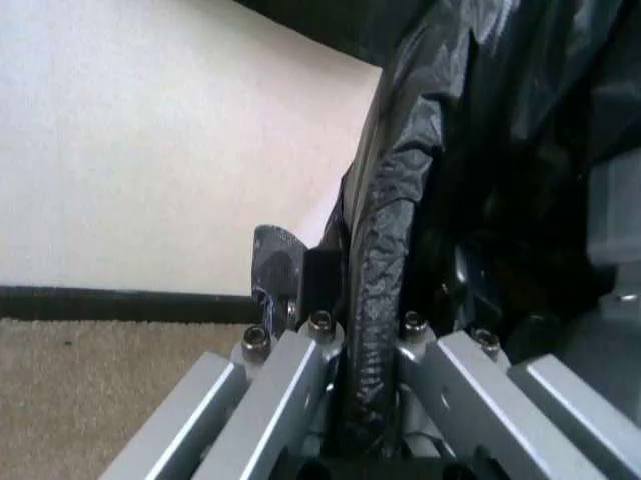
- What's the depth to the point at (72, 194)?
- Depth: 38.4 cm.
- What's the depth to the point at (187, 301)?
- Depth: 53.6 cm.
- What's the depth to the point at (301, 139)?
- Depth: 43.2 cm.
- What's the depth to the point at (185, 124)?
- Depth: 37.8 cm.
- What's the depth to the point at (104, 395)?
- Depth: 44.3 cm.
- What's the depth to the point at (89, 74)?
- Depth: 32.2 cm.
